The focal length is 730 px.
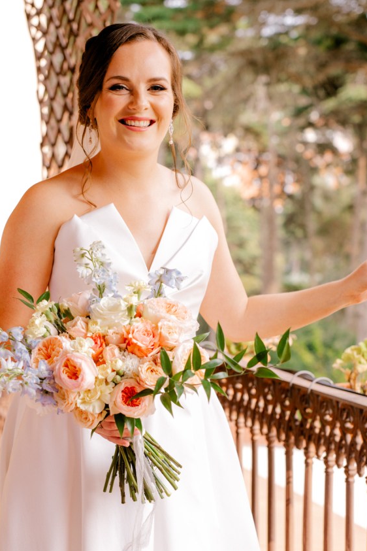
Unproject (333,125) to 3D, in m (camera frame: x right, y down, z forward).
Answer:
(3.21, -3.22, 15.57)

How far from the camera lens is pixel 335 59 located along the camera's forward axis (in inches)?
542

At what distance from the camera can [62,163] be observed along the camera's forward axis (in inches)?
132

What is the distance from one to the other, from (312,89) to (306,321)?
1345 cm

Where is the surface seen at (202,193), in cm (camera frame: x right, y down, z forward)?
(5, -23, 206)

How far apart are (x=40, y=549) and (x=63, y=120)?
7.41 ft

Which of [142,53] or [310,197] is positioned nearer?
[142,53]

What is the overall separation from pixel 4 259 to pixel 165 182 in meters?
0.51

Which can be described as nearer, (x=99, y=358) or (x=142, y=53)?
(x=99, y=358)

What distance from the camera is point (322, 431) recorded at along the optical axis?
7.49 ft

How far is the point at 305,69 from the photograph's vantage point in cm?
1415

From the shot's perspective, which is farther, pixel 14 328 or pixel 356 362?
pixel 356 362

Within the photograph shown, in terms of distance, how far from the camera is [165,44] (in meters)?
1.85

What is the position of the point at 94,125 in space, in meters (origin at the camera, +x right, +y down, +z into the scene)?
(-0.23, -0.39, 1.90)

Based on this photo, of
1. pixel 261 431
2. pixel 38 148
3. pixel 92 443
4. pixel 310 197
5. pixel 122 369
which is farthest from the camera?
pixel 310 197

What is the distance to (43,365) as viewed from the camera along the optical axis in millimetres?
1361

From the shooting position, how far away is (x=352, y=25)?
43.4 ft

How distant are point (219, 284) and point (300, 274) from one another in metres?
18.1

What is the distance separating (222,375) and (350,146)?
15.2 meters

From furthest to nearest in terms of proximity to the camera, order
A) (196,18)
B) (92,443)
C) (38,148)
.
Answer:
(196,18), (38,148), (92,443)

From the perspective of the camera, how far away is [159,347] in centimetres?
139

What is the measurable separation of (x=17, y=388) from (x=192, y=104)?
1405 centimetres

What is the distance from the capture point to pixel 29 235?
1.75 metres
